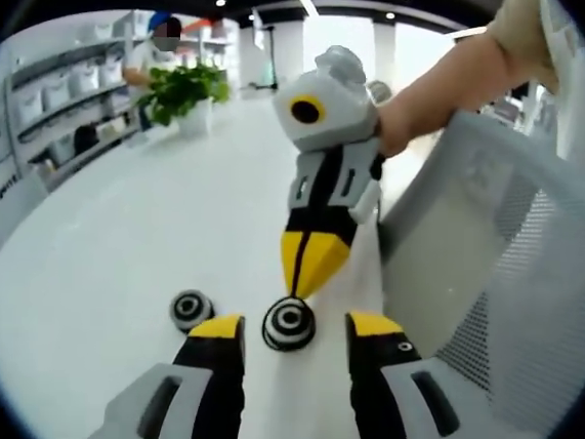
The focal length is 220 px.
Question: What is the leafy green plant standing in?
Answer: It is in a white pot.

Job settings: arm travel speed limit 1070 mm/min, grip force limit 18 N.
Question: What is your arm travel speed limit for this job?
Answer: 1070 mm/min

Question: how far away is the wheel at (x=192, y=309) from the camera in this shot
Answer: 0.166m.

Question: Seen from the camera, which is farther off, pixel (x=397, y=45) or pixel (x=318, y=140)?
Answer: Pixel (x=397, y=45).

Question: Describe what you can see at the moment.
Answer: A hand-held gripper with yellow tips reaches down to a small round black-and-silver part on a white table, with another similar part nearby, a grey bin at the right, and a leafy plant, shelves and a person in the background.

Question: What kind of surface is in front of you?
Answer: It is a smooth white tabletop.

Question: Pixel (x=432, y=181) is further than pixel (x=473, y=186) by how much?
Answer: 0.050m.

